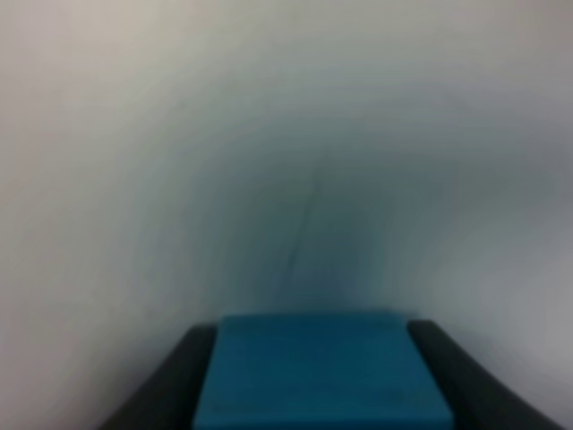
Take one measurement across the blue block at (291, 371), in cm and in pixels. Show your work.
Real span ≈ 4.3 cm
Endpoints: (208, 371), (428, 371)
Span in the image = 428 − 208 = 220 px
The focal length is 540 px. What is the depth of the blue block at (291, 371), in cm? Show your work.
Depth = focal length × real span / span in the image = 540 × 4.3 / 220 = 10.6 cm
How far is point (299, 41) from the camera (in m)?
0.117
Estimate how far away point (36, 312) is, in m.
0.122
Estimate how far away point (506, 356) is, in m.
0.106
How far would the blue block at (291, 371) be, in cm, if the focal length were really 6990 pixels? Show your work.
Depth = focal length × real span / span in the image = 6990 × 4.3 / 220 = 136.6 cm
